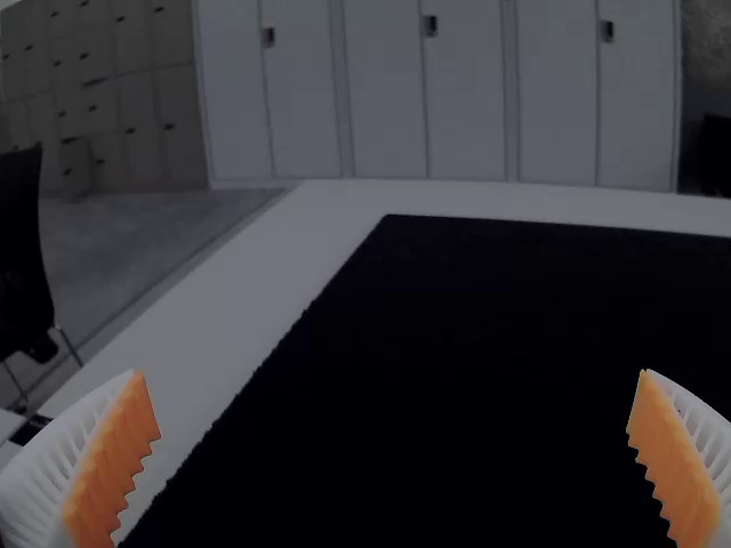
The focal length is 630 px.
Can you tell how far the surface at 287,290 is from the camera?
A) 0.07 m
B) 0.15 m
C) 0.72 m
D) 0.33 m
C
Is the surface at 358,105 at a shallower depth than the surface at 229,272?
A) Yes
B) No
B
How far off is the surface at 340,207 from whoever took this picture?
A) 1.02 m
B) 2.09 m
A
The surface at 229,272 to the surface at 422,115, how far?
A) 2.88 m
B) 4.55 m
A
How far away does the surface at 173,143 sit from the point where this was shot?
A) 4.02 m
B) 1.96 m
A
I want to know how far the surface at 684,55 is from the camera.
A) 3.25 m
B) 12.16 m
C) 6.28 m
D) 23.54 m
A
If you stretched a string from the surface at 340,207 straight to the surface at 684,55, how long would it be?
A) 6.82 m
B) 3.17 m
B
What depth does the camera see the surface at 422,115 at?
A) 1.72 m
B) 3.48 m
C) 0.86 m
B
